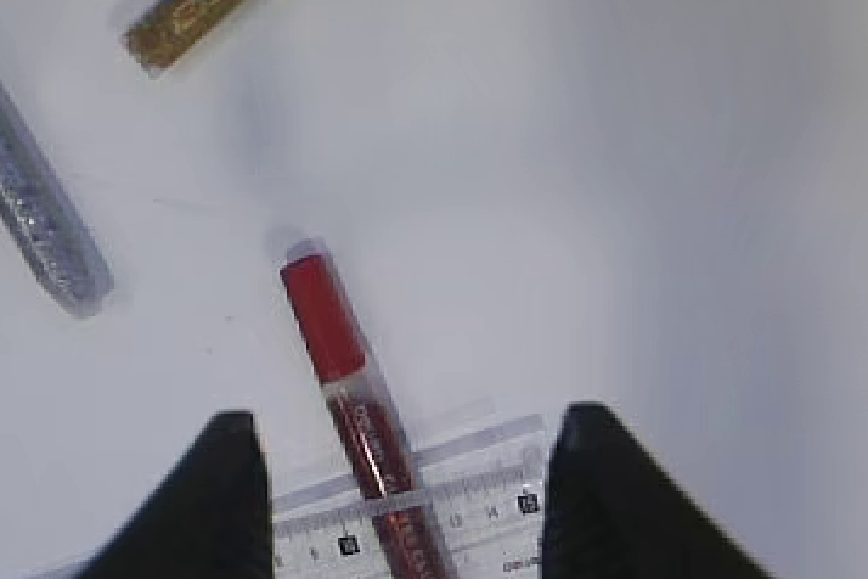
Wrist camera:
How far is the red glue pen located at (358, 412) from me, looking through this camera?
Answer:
The depth is 32.1 cm.
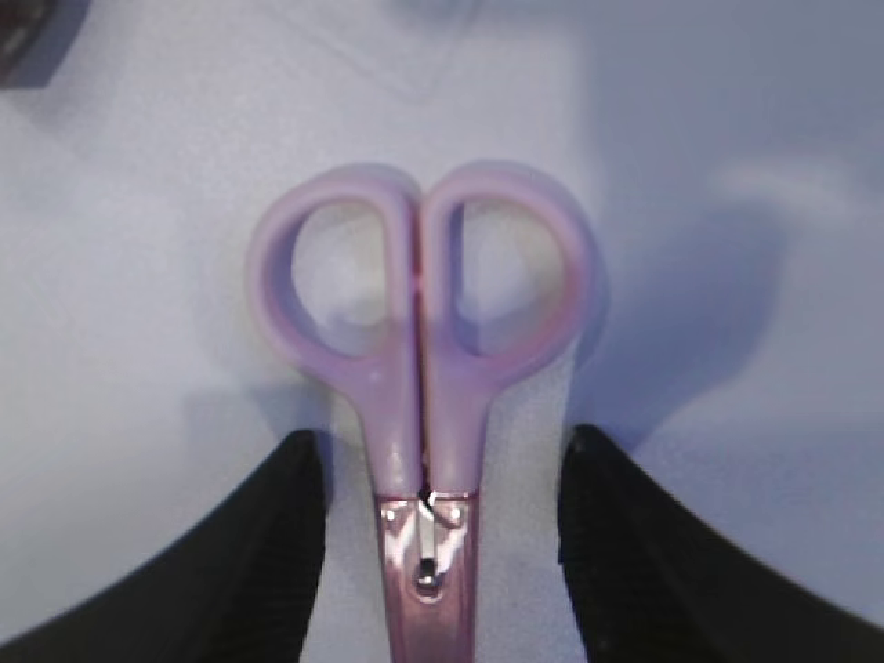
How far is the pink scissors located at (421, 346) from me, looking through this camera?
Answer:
The depth is 11.0 cm.
